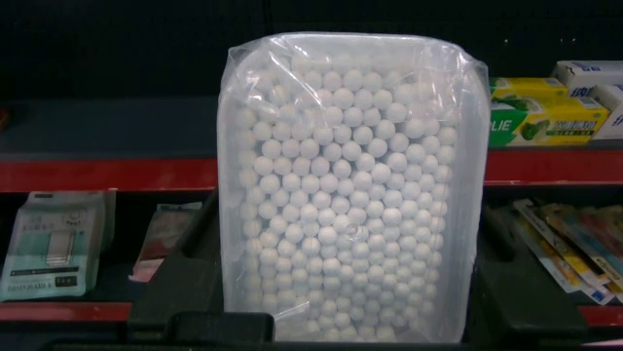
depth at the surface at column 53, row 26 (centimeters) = 56.3
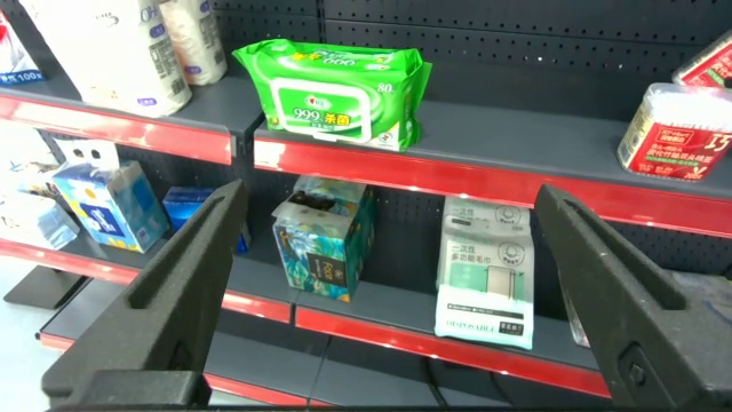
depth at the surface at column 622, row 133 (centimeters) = 48.0
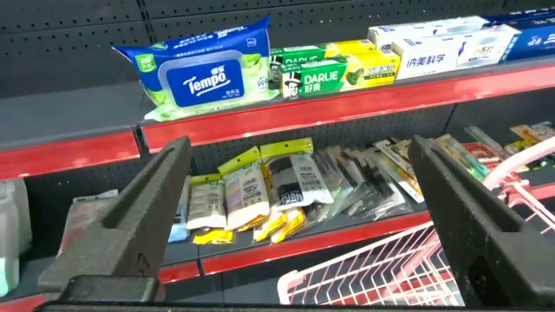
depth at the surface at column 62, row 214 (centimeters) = 79.4
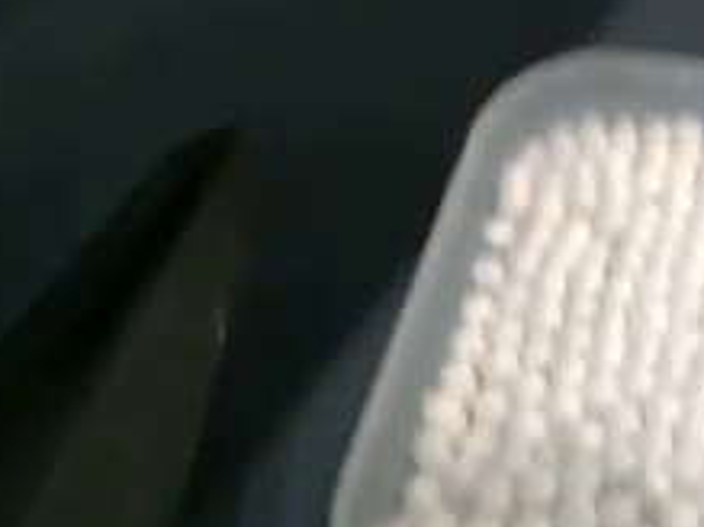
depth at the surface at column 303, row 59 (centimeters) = 29.0
